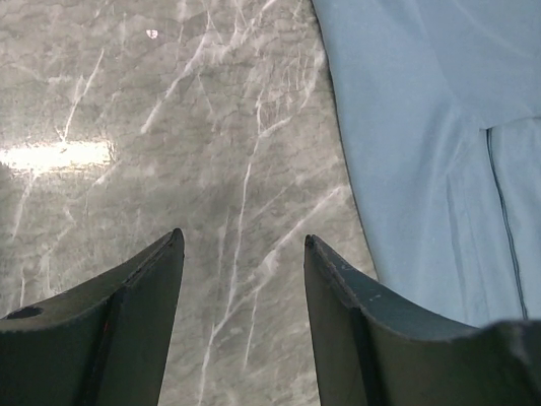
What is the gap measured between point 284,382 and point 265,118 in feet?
0.661

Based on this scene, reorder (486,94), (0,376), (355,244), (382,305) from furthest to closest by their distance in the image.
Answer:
1. (486,94)
2. (355,244)
3. (382,305)
4. (0,376)

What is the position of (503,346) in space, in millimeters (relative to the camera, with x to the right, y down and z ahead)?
(21, 13, 36)

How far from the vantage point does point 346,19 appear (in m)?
0.305

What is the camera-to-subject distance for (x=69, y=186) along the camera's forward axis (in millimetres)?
245

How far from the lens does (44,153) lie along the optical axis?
0.238 metres

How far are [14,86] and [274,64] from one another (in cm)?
17.2

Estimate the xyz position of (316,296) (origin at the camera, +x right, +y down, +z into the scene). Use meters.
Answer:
(0.014, 0.028, 0.121)

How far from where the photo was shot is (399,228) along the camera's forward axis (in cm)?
33.5

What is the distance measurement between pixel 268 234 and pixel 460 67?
23.0cm

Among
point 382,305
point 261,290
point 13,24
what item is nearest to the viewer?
point 382,305

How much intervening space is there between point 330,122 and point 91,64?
0.176m

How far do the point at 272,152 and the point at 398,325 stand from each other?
0.233 m

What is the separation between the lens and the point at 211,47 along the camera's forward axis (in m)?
0.275

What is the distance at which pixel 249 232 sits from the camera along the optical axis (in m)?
0.291

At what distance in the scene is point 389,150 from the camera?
32.5 centimetres

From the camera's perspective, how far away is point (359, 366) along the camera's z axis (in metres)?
0.071

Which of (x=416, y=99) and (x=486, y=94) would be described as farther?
(x=486, y=94)

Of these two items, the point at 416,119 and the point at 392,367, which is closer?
the point at 392,367

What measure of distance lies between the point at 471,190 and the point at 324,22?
0.201 metres

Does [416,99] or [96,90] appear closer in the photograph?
[96,90]

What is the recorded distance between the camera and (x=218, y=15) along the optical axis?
27.6 centimetres

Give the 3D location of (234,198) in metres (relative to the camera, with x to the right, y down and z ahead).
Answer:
(-0.026, -0.003, 0.286)
